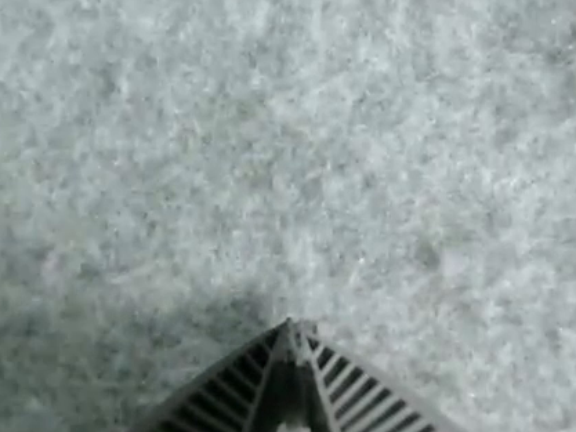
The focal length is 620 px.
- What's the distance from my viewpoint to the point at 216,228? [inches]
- It's about 5.7 inches away.
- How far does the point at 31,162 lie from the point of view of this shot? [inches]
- Estimated at 5.9 inches.
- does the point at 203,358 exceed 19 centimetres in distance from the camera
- No.
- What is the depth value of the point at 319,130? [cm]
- 14.6 centimetres or so.
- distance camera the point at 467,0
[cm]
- Around 14.8 centimetres.
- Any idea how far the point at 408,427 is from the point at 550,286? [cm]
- Best guess: 6.2 centimetres.
